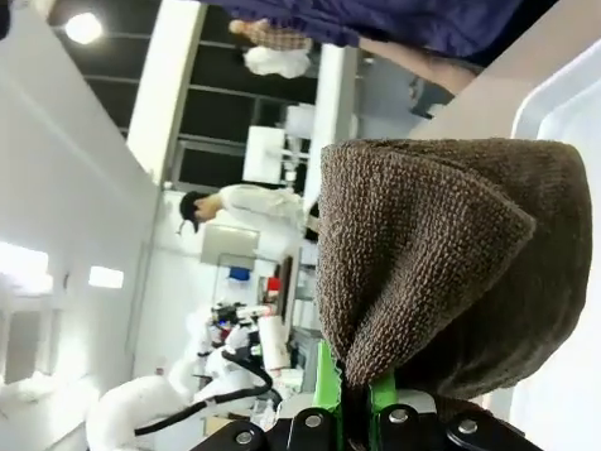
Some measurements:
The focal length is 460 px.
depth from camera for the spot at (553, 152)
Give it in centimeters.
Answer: Roughly 11.9 cm.
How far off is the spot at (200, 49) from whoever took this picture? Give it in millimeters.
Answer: That's 6266 mm.
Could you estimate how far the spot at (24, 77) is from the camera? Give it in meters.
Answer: 2.322 m, roughly.
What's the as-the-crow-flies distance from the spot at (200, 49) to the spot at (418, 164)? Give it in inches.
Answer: Best guess: 268.5 in.
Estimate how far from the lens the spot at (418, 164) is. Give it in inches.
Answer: The spot at (418, 164) sits about 4.3 in away.
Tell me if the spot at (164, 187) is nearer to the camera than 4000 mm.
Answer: No
